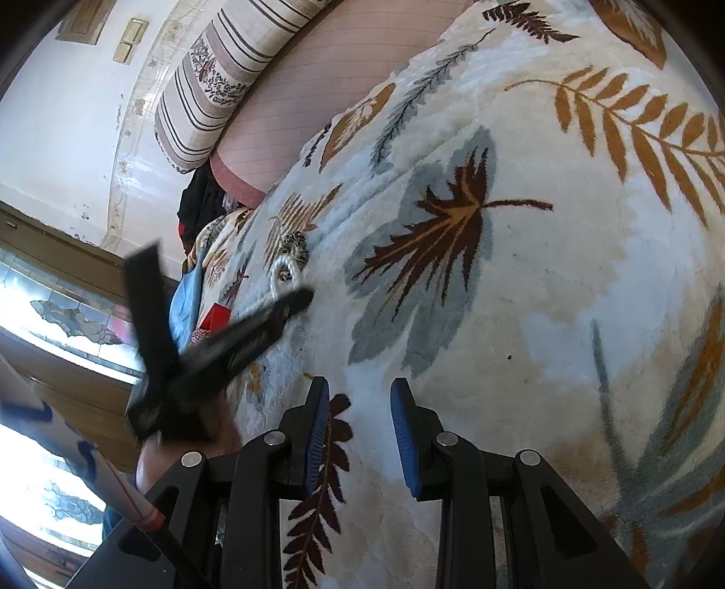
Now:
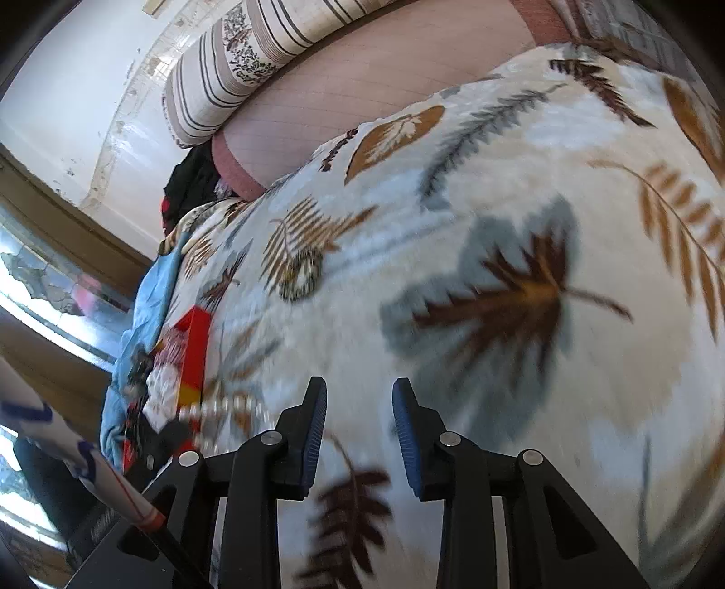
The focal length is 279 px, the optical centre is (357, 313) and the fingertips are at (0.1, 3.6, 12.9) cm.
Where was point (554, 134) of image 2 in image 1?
[477, 76]
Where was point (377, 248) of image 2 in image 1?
[341, 218]
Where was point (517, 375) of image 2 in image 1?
[446, 288]
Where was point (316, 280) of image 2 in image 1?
[303, 257]
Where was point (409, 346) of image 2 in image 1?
[363, 287]
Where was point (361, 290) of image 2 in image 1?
[332, 254]
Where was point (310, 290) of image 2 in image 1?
[299, 266]
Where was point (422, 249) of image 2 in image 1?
[373, 207]
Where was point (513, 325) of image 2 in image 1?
[442, 247]
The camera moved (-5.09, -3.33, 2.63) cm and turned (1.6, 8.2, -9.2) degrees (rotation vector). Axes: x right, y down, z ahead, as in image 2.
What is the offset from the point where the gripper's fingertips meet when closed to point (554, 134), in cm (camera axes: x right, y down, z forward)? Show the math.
Same point in image 1: (477, 76)
Lens distortion: too large to triangulate
Depth by eye ≈ 15.0 cm
Right of the camera ≈ 16.3 cm
Down from the camera ≈ -14.8 cm
From the fingertips = (right, down, depth) − fingertips = (16.3, -14.8, 15.0) − (0.1, 3.6, 12.9) = (16.2, -18.4, 2.1) cm
Would the fingertips close on that exact spot? no
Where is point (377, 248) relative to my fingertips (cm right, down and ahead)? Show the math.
Same point in image 1: (341, 218)
Lens distortion: small
With the camera's turn undone = (341, 218) rotated by (-1.6, -8.2, 9.2) degrees = (316, 221)
Disparity in x = 316 − 377 = -61 px
Pixels from centre = 316 − 357 = -41 px
Depth = (focal length × move right − pixels from centre × move ahead) ÷ disparity = (279 × (-5.09) − (-41) × 2.63) ÷ (-61) = (-1420.11 − (-107.83)) ÷ (-61) = -1312.28 ÷ (-61) = 21.5 cm
Right of the camera = (x − centre x) × depth ÷ focal length = (377 − 357) × 21.5 ÷ 279 = 1.5 cm
Down from the camera = (y − centre y) × depth ÷ focal length = (248 − 313) × 21.5 ÷ 279 = -5.0 cm
From the fingertips = (right, down, depth) − fingertips = (1.5, -5.0, 21.5) − (0.1, 3.6, 12.9) = (1.4, -8.6, 8.6) cm
Would the fingertips close on that exact spot? no
